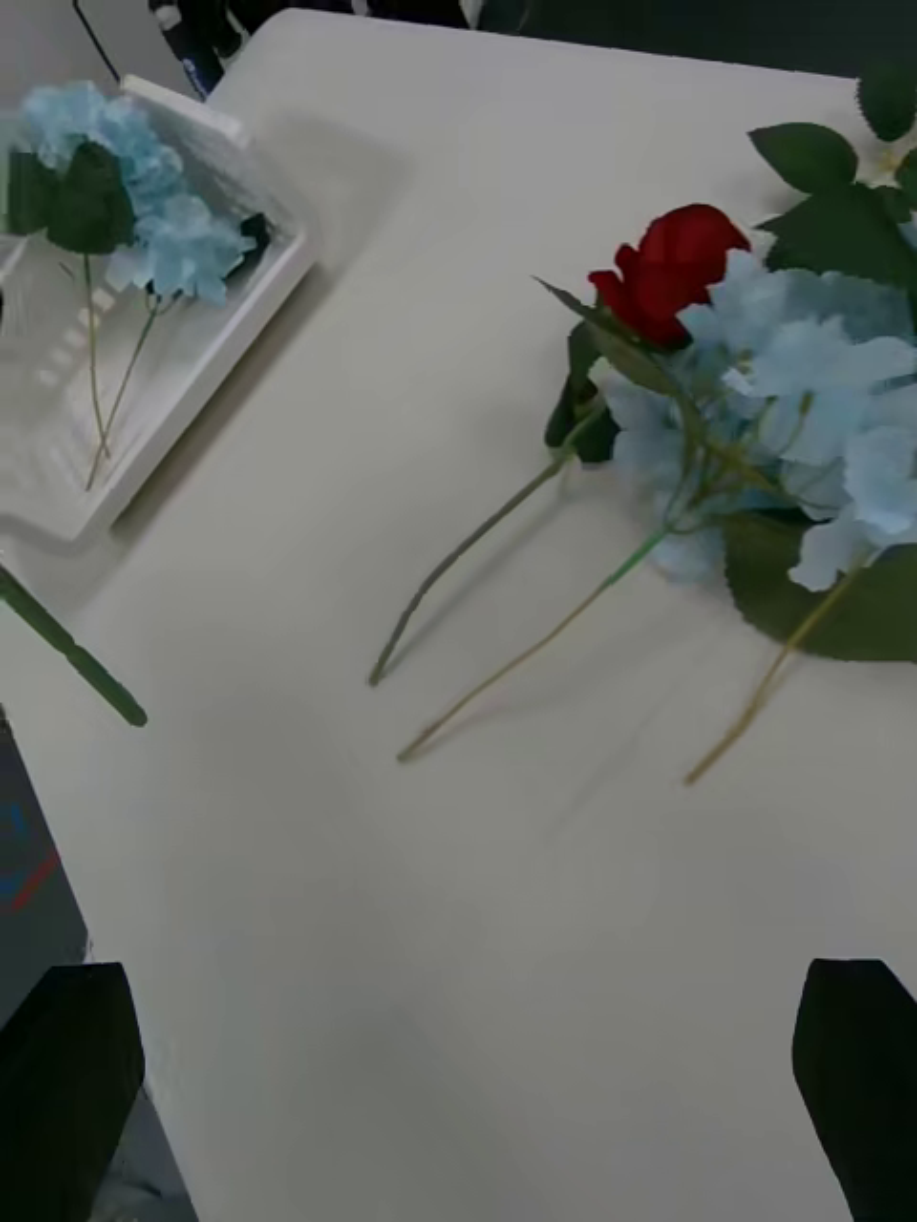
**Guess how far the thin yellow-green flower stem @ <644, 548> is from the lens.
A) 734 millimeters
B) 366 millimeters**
B)

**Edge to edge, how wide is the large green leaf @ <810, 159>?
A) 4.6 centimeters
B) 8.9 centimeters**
A)

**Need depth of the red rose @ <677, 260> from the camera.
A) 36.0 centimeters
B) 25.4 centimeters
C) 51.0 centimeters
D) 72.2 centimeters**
A)

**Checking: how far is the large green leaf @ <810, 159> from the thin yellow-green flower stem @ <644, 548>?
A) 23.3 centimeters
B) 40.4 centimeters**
A)

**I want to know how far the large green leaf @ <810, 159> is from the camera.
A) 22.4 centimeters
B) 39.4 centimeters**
B)

